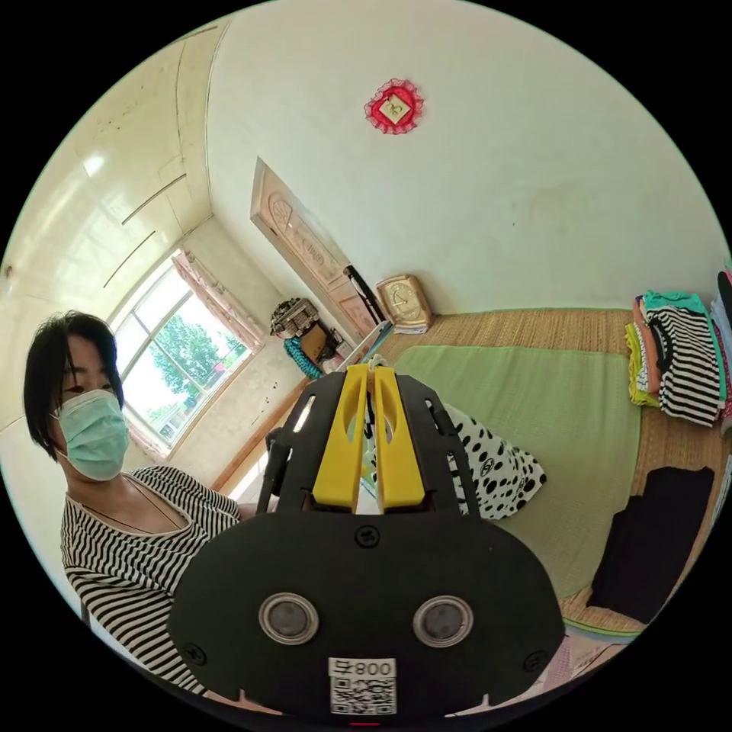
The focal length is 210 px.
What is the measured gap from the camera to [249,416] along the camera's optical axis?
3.016m

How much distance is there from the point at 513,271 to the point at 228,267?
11.488 feet

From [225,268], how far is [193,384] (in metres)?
1.839

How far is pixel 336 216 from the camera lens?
1.193m

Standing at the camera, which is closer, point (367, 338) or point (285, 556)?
point (285, 556)

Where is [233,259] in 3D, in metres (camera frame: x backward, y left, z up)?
(-2.631, 2.039, 1.719)

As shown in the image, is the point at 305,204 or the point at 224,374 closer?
the point at 305,204

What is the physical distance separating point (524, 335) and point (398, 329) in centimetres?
89.8

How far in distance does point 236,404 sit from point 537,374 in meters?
3.501

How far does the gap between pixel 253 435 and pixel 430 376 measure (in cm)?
313.6

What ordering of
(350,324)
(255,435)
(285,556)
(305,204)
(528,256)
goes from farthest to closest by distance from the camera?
(255,435) → (350,324) → (305,204) → (528,256) → (285,556)

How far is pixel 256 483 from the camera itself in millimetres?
2338

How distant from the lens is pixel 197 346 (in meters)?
2.621

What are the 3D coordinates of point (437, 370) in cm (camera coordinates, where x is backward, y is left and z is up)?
(-98.8, -33.5, 1.1)

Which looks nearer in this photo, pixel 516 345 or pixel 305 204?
pixel 516 345

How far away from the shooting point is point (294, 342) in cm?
268.9

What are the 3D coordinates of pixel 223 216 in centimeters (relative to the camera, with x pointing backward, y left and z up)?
(-223.6, 213.7, 230.0)

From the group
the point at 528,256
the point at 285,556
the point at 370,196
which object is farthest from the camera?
the point at 370,196

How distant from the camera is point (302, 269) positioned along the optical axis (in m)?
2.217

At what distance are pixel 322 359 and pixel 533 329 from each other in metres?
2.458

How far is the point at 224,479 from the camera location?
9.337 feet

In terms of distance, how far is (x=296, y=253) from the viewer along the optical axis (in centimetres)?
206.5

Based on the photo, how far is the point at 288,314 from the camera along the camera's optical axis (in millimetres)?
2456
